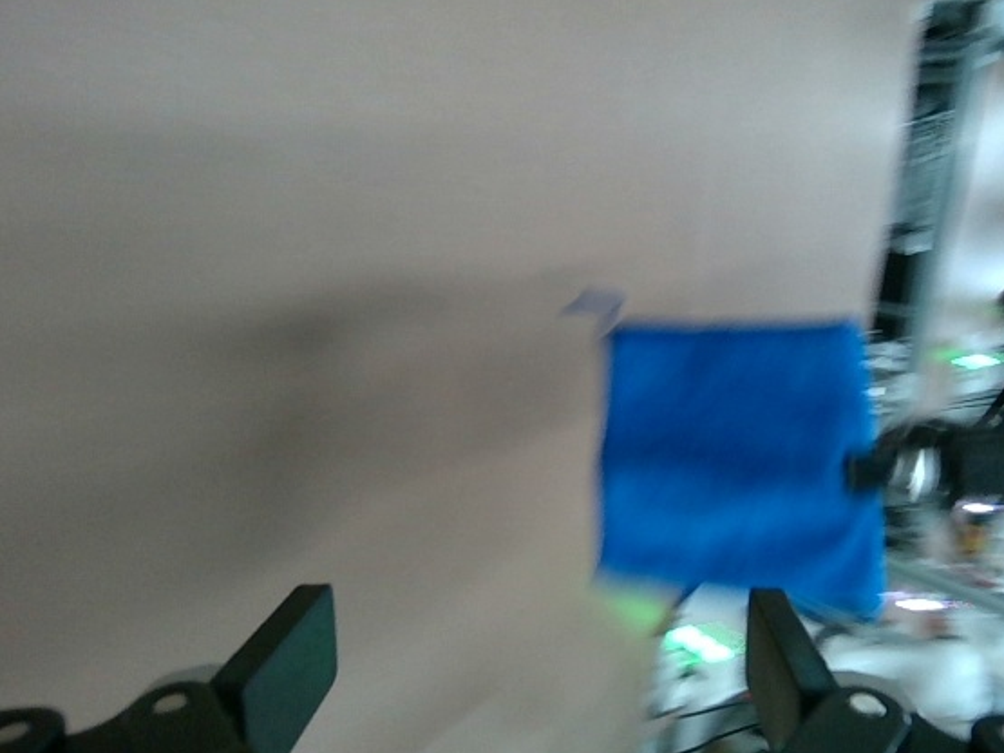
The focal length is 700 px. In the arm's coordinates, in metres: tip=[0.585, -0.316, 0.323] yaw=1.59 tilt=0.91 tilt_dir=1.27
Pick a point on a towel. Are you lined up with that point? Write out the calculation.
Towel: pixel (738, 458)
Going straight down, the gripper lands at: (80, 362)
Gap right in the picture: about 0.213 m
Gap up in the picture: about -0.058 m
Picture right, in the arm's axes = (cos(yaw), sin(yaw)) = (cos(1.59), sin(1.59)) = (-0.019, 1.000)
Picture up, in the arm's axes = (-sin(yaw), cos(yaw)) = (-1.000, -0.019)
Move = gap right * picture right + gap up * picture up = 0.213 * (-0.019, 1.000) + (-0.058) * (-1.000, -0.019) = (0.054, 0.214) m
Goal = tip + move = (0.585, -0.316) + (0.054, 0.214) = (0.639, -0.102) m
Distance to move = sqrt(0.054^2 + 0.214^2) = 0.221 m
Lined up (within 0.02 m)? 0.221 >= 0.02, so no
